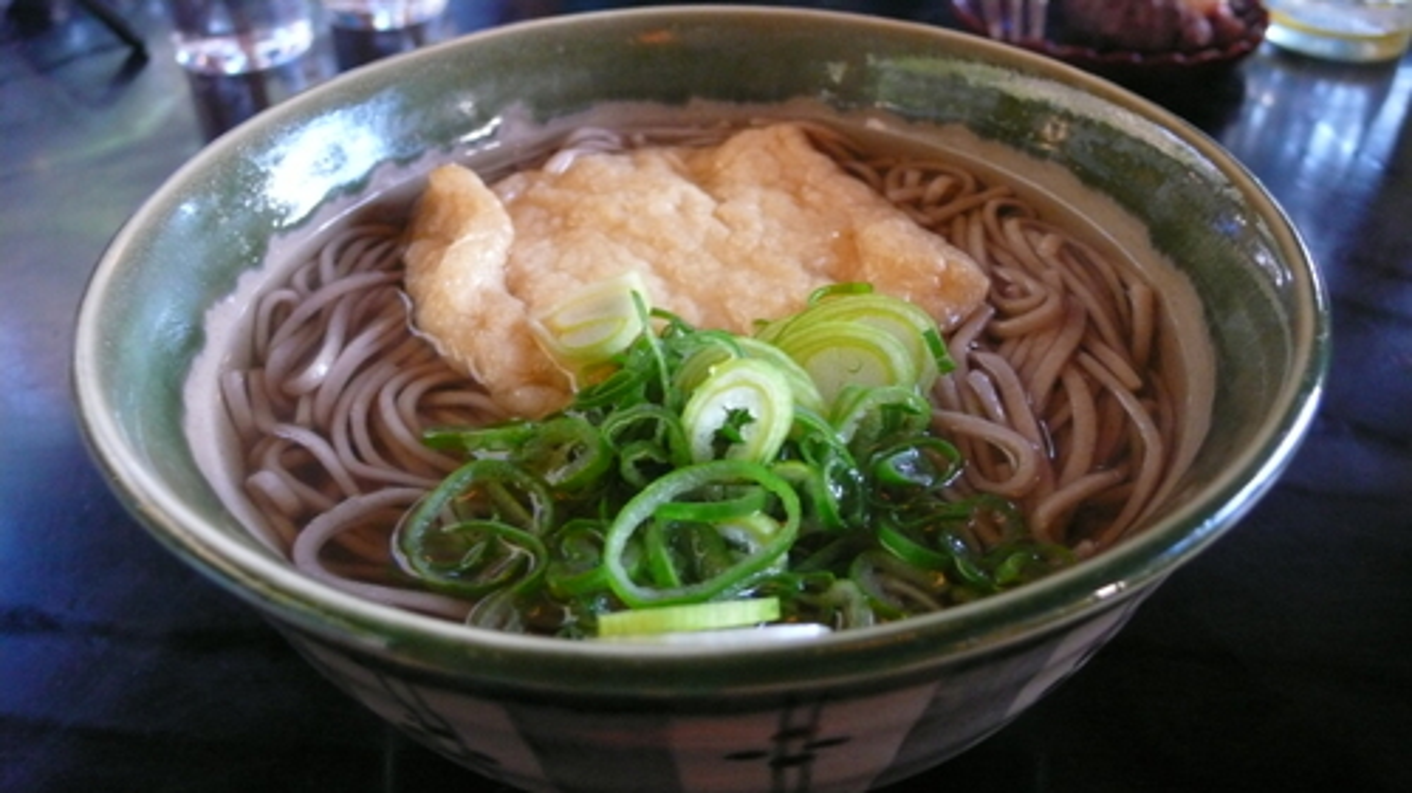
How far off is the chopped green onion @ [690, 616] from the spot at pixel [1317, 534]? The spot at pixel [1317, 534] and the chopped green onion @ [690, 616] sit about 0.132 metres from each other.
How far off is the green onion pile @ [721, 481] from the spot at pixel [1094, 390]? The spot at pixel [1094, 390] and the green onion pile @ [721, 481] sit about 0.083 metres from each other.
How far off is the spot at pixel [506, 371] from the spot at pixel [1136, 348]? The spot at pixel [1136, 348] and the spot at pixel [506, 371] sit about 0.106 metres from each other.
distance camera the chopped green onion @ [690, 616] From the lens, the chopped green onion @ [690, 616] is about 0.220 metres away.
